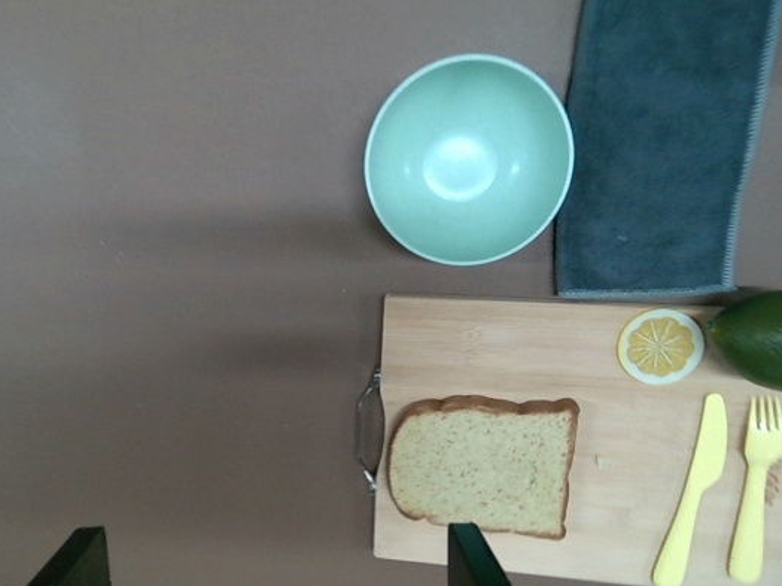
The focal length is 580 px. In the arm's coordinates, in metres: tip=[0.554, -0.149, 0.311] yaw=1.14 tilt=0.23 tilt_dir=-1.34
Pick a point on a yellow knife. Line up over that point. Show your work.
Yellow knife: pixel (691, 491)
Where the gripper would land: (369, 299)
Gap right in the image: about 0.256 m
Gap up in the image: about -0.145 m
Image right, in the arm's axes = (cos(yaw), sin(yaw)) = (cos(1.14), sin(1.14)) = (0.418, 0.909)
Image up, in the arm's axes = (-sin(yaw), cos(yaw)) = (-0.909, 0.418)
Move = gap right * image right + gap up * image up = 0.256 * (0.418, 0.909) + (-0.145) * (-0.909, 0.418) = (0.239, 0.172) m
Target = tip + move = (0.554, -0.149) + (0.239, 0.172) = (0.793, 0.023) m
Length of the move = sqrt(0.239^2 + 0.172^2) = 0.294 m
Lined up already (within 0.02 m)? 0.294 >= 0.02, so no
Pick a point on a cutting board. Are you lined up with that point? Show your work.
Cutting board: pixel (507, 343)
Where the gripper would land: (369, 299)
Gap right in the image: about 0.107 m
Gap up in the image: about -0.030 m
Image right, in the arm's axes = (cos(yaw), sin(yaw)) = (cos(1.14), sin(1.14)) = (0.418, 0.909)
Image up, in the arm's axes = (-sin(yaw), cos(yaw)) = (-0.909, 0.418)
Move = gap right * image right + gap up * image up = 0.107 * (0.418, 0.909) + (-0.030) * (-0.909, 0.418) = (0.072, 0.085) m
Target = tip + move = (0.554, -0.149) + (0.072, 0.085) = (0.626, -0.064) m
Length of the move = sqrt(0.072^2 + 0.085^2) = 0.111 m
Lined up (within 0.02 m)? 0.111 >= 0.02, so no
